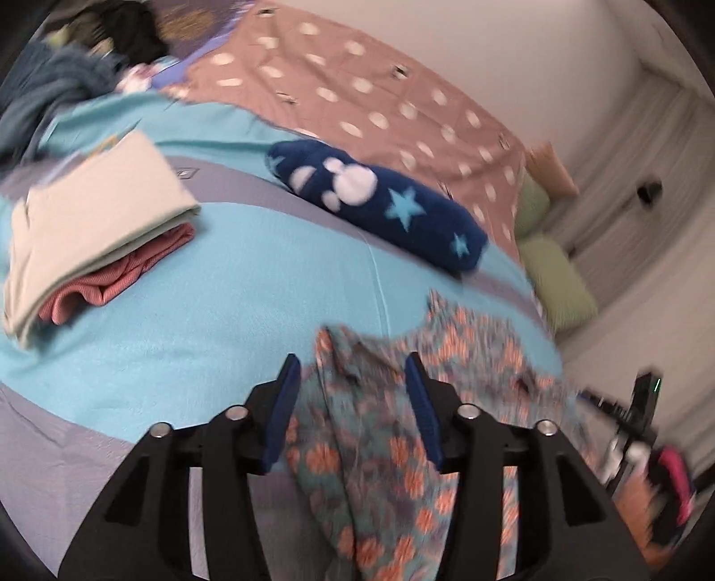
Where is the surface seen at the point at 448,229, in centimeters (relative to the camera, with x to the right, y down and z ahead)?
(13.1, -8.4, 35.6)

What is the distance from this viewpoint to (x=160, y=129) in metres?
0.355

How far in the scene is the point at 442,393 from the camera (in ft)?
0.285

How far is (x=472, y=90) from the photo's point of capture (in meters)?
0.929

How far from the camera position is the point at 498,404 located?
0.811 ft

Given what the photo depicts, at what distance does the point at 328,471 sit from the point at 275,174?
0.406 m

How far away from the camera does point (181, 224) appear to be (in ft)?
0.675

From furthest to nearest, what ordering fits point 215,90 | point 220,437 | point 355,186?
point 215,90 > point 355,186 > point 220,437

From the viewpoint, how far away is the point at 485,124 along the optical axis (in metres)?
0.993

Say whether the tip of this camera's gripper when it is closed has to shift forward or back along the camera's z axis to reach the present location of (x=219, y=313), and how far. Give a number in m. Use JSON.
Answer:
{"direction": "forward", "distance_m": 0.047}

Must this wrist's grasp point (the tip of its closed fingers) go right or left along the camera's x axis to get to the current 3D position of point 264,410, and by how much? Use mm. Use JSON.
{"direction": "left", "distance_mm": 28}

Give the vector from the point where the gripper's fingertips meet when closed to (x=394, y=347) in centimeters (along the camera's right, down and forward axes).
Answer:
(3.5, 1.3, 9.2)

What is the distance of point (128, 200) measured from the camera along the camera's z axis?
16.8cm

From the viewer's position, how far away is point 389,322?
0.249 metres

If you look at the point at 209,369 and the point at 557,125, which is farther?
the point at 557,125

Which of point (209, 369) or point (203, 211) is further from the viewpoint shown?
point (203, 211)

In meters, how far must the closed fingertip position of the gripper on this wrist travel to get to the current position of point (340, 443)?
0.055

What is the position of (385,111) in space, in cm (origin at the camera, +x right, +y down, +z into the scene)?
(11.5, -64.1, 82.7)

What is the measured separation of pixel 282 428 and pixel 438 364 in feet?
0.630

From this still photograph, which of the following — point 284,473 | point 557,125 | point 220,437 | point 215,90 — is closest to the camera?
point 220,437

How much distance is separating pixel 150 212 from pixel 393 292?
242 mm

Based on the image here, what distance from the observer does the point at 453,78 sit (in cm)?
89.4

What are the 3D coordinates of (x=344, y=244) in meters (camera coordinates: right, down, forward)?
(-0.009, -0.051, 0.301)

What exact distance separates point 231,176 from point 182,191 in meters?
0.160

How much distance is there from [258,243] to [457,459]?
23.1cm

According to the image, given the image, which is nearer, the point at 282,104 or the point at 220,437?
the point at 220,437

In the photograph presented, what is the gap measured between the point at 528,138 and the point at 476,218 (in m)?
0.746
